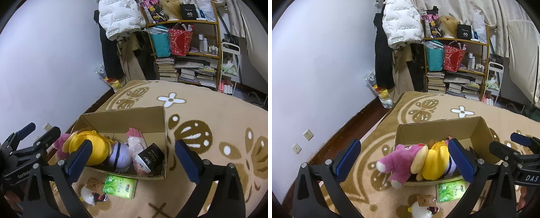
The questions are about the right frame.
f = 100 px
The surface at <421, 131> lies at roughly 27.5 centimeters from the camera.
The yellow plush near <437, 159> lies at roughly 14.6 centimeters from the camera.
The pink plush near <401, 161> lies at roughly 15.8 centimeters from the camera.
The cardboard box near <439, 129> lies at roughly 26.8 centimeters from the camera.
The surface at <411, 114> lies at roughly 47.6 centimeters from the camera.
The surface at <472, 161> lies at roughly 6.1 centimeters from the camera.
